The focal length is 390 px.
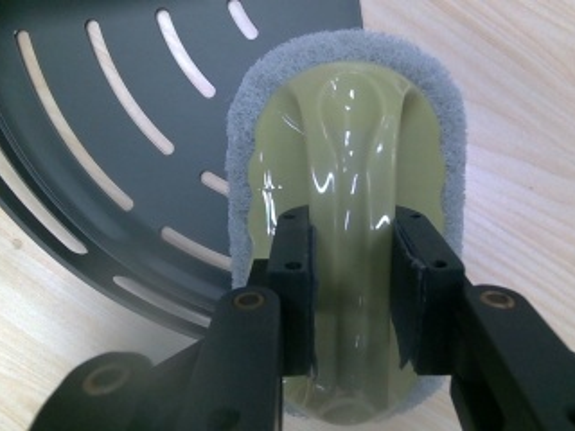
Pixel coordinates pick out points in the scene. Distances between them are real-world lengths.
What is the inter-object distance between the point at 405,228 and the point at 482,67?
17.4 cm

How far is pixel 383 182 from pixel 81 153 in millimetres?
203

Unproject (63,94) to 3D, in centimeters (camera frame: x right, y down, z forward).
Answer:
(-12.9, -7.0, 23.4)

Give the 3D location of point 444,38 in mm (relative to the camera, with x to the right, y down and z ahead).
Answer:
(90, -101, 216)

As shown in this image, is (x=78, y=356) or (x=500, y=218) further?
(x=78, y=356)

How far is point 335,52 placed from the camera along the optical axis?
4.79 inches

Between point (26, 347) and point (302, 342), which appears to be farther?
point (26, 347)

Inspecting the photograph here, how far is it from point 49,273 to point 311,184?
21.2 cm

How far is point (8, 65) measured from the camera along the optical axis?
0.766ft

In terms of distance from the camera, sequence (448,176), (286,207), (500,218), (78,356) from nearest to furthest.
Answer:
(286,207) → (448,176) → (500,218) → (78,356)

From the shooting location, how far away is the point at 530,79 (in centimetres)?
21.4

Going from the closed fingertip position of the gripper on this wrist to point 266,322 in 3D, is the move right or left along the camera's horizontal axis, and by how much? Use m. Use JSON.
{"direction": "left", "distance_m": 0.020}

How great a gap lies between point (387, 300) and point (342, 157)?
3.7 centimetres

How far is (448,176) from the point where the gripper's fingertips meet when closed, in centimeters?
6.4

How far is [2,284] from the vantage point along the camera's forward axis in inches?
9.66

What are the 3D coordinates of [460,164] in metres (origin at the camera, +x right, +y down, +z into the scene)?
(0.071, -0.021, 0.156)

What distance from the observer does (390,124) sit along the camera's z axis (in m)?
0.098

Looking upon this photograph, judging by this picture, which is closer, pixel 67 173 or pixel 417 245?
pixel 417 245

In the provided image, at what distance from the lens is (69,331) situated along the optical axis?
0.802ft

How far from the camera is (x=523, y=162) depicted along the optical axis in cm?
21.9

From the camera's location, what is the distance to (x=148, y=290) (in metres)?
0.232

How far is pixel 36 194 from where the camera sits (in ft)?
0.747

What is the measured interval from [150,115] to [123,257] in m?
0.084

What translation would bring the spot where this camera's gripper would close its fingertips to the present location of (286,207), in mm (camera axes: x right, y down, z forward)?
(-17, -9, 15)

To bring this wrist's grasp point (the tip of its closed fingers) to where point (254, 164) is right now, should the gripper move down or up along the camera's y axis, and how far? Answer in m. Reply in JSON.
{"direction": "up", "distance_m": 0.024}

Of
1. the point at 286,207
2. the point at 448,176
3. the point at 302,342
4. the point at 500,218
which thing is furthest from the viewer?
the point at 500,218

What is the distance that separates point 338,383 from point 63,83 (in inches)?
9.00
